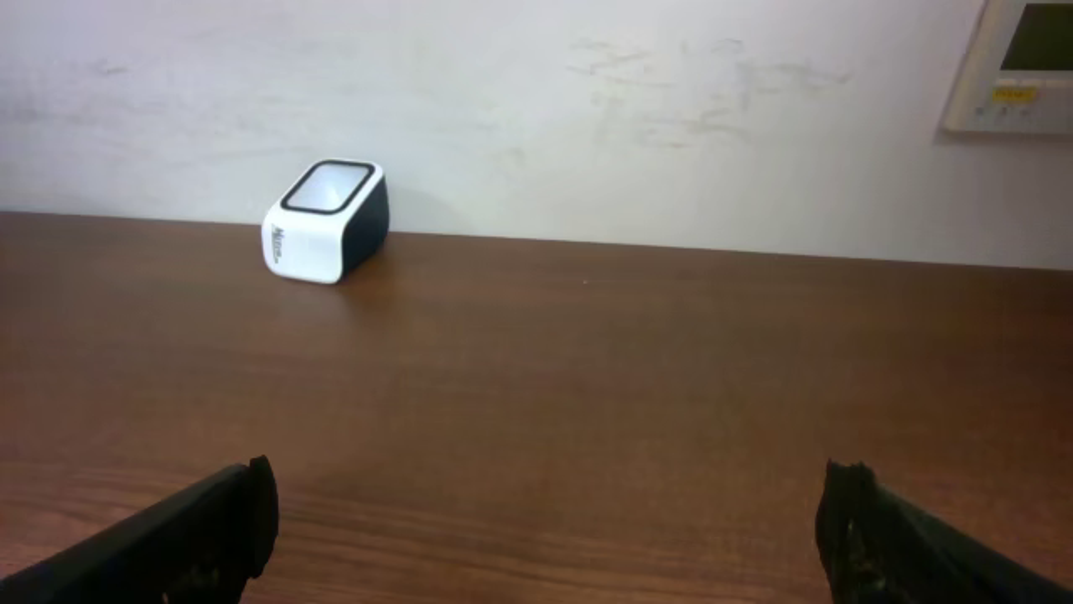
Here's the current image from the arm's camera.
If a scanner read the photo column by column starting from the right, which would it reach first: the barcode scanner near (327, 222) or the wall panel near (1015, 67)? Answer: the wall panel
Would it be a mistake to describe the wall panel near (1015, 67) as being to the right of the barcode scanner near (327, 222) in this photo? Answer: no
